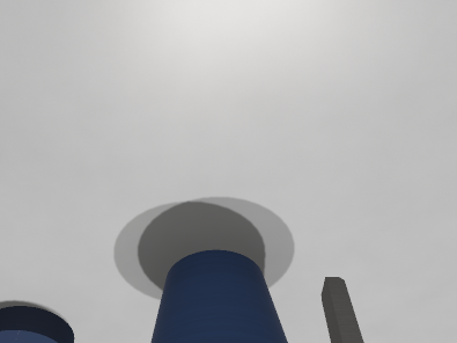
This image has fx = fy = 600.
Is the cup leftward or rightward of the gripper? right
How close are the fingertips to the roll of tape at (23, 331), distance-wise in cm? 27.6
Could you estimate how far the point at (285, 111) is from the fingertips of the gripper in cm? 18.1
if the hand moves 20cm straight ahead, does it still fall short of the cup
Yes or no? No.
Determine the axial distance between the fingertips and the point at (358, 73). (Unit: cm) 15.8
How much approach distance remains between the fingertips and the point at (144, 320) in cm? 15.4
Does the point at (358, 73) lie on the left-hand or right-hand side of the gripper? right
